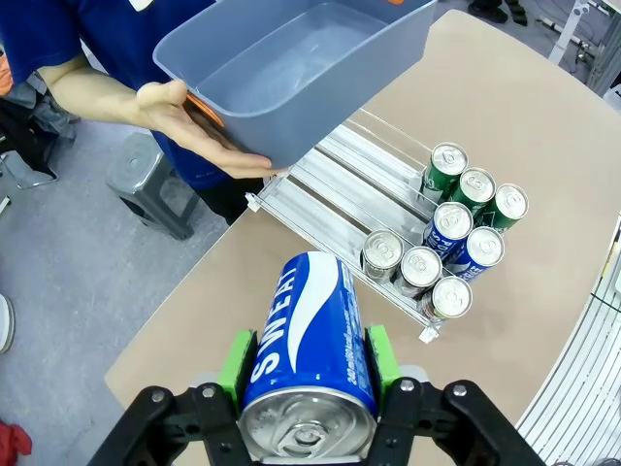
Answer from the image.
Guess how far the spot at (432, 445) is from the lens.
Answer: 0.455 m, roughly.
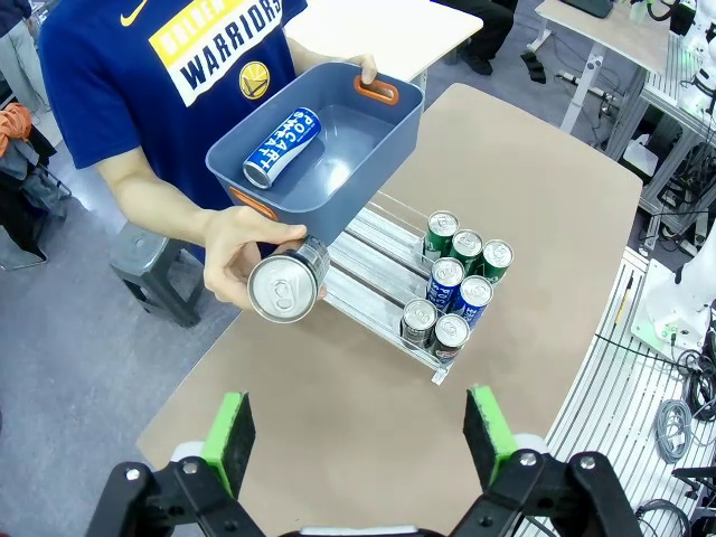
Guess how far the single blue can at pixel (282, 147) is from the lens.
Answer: 0.533 m, roughly.
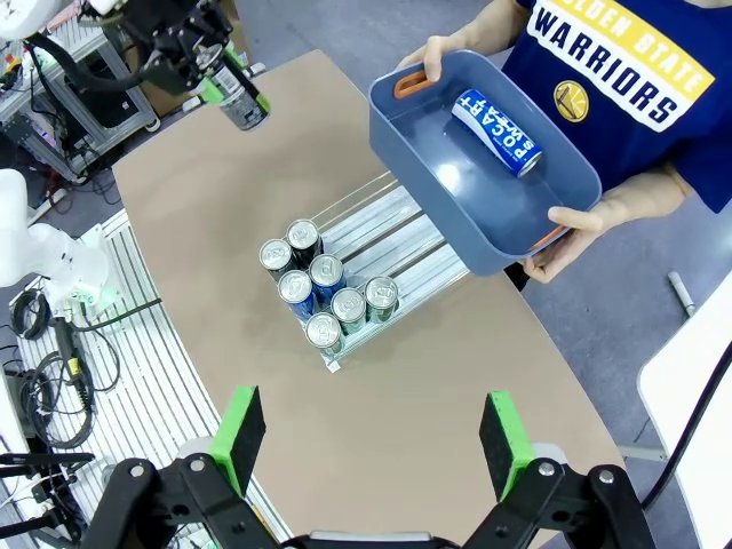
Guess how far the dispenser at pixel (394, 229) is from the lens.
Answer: 0.784 m, roughly.
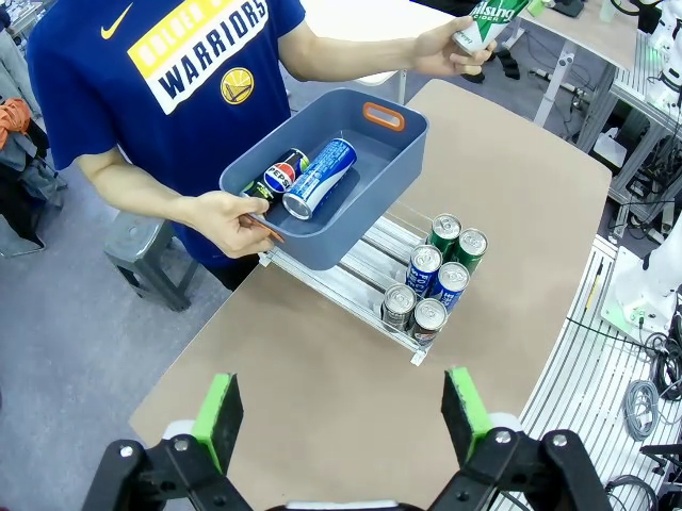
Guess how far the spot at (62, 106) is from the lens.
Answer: 0.404 m, roughly.
